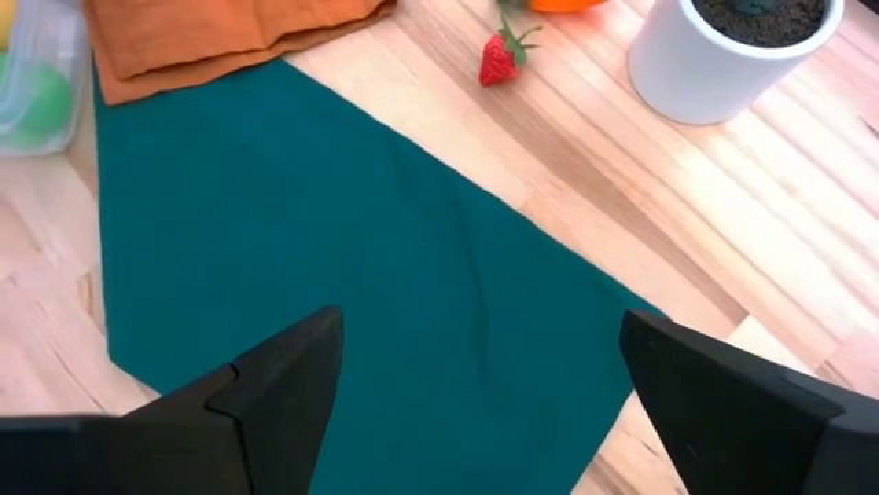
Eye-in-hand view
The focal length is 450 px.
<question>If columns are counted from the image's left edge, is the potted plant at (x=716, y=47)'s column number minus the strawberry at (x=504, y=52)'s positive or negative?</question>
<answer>Positive.</answer>
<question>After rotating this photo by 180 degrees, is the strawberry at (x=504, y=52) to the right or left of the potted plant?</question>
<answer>Right.</answer>
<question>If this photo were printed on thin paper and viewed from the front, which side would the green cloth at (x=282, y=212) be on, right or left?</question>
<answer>Left.</answer>
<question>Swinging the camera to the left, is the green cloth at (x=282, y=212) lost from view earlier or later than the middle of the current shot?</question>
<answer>Later.</answer>
